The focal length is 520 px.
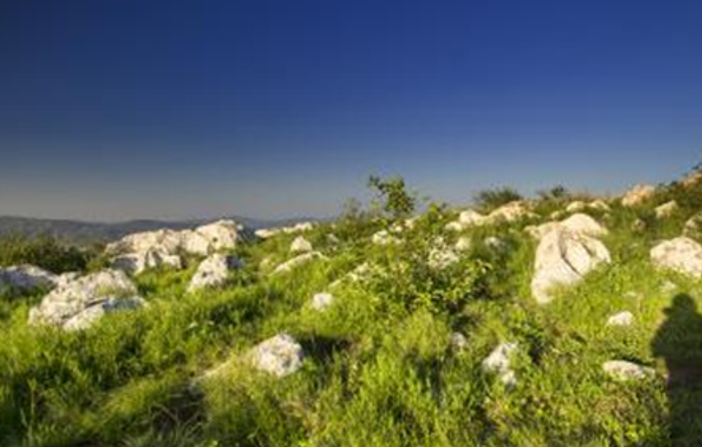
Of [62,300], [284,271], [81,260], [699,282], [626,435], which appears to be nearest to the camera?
[626,435]

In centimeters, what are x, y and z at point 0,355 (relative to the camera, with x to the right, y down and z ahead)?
(-393, 151, 621)

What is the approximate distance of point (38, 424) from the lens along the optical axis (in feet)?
15.9

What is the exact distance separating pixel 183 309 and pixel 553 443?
5.40 m

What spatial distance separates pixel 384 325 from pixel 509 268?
11.1ft

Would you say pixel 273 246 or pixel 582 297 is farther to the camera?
pixel 273 246

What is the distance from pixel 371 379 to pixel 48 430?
2.86 metres

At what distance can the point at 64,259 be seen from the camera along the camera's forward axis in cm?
1409

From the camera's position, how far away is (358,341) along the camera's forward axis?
687cm

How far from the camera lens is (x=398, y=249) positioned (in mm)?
8260

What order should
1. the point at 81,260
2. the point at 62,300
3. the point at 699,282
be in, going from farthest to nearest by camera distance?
the point at 81,260 → the point at 62,300 → the point at 699,282

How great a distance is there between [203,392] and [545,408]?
3.49 metres

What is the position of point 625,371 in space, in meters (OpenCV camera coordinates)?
(2.81, 1.52, 5.12)

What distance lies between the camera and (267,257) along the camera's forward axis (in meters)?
13.9

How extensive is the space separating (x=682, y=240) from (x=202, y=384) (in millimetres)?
7569

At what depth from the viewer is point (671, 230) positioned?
33.0 ft

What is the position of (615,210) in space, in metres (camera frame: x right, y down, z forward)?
(7.04, -0.35, 13.43)

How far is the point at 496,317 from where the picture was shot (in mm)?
7006

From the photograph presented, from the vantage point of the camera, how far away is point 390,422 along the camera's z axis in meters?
4.40

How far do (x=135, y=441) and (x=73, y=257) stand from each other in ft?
37.2

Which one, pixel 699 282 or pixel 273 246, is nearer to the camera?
pixel 699 282

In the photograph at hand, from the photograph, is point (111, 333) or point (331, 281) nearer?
point (111, 333)

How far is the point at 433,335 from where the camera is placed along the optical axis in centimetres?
642
